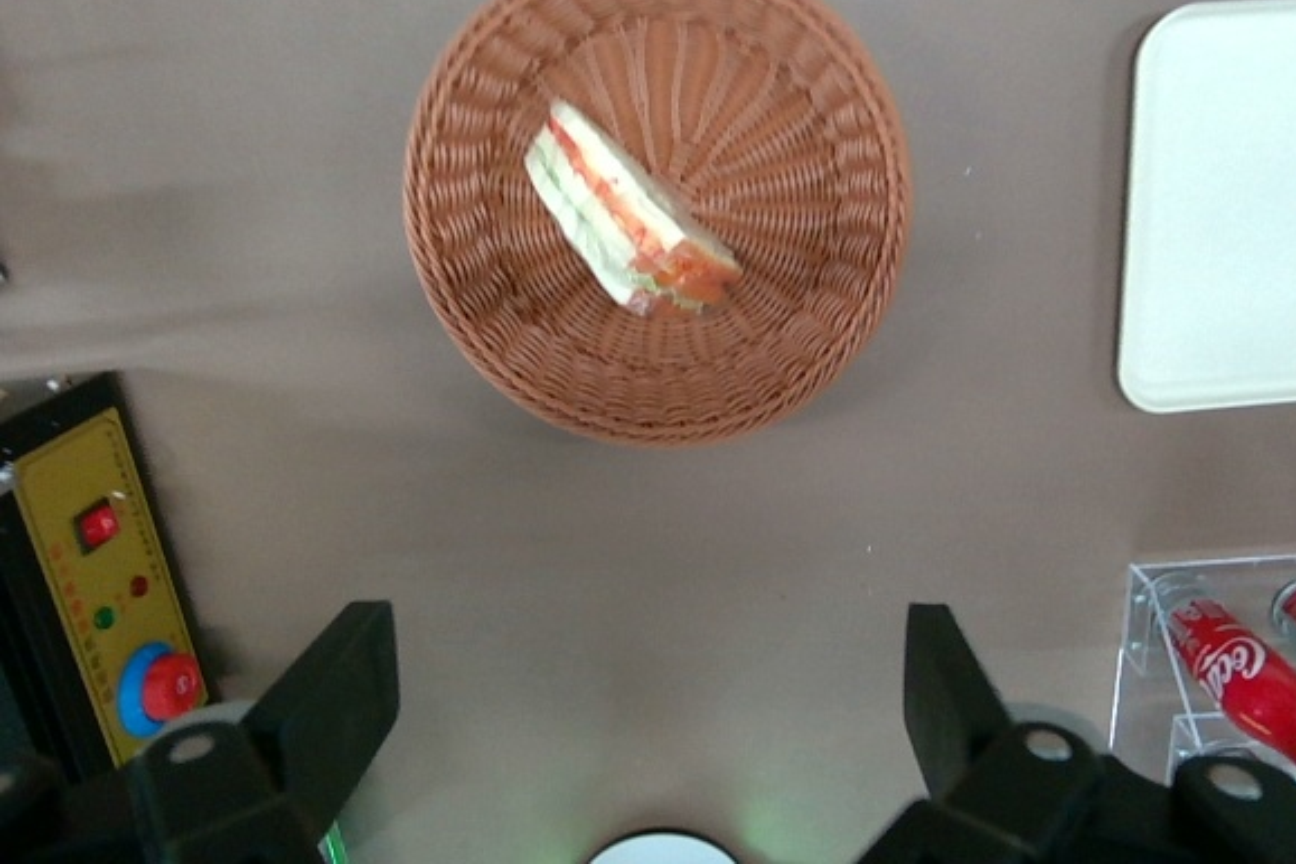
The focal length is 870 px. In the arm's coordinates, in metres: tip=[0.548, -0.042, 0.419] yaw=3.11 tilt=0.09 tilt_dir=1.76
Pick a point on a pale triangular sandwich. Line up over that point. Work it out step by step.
Pale triangular sandwich: pixel (621, 211)
Where the gripper would land: (684, 288)
Offset right in the image ≈ -0.032 m
Offset up in the image ≈ 0.043 m
Image right, in the arm's axes = (cos(yaw), sin(yaw)) = (cos(3.11), sin(3.11)) = (-1.000, 0.032)
Image up, in the arm's axes = (-sin(yaw), cos(yaw)) = (-0.032, -1.000)
Move = offset right × image right + offset up × image up = -0.032 × (-1.000, 0.032) + 0.043 × (-0.032, -1.000) = (0.031, -0.044) m
Goal = tip + move = (0.548, -0.042) + (0.031, -0.044) = (0.579, -0.086) m
Distance to move = √(0.031² + (-0.044)²) = 0.054 m
Already lined up (within 0.02 m)? 0.054 ≥ 0.02, so no
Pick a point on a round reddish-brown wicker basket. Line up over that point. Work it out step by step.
Round reddish-brown wicker basket: pixel (471, 269)
Where the gripper would land: (684, 288)
Offset right in the image ≈ -0.133 m
Offset up in the image ≈ 0.001 m
Image right, in the arm's axes = (cos(yaw), sin(yaw)) = (cos(3.11), sin(3.11)) = (-1.000, 0.032)
Image up, in the arm's axes = (-sin(yaw), cos(yaw)) = (-0.032, -1.000)
Move = offset right × image right + offset up × image up = -0.133 × (-1.000, 0.032) + 0.001 × (-0.032, -1.000) = (0.133, -0.005) m
Goal = tip + move = (0.548, -0.042) + (0.133, -0.005) = (0.681, -0.047) m
Distance to move = √(0.133² + (-0.005)²) = 0.133 m
Already lined up (within 0.02 m)? 0.133 ≥ 0.02, so no
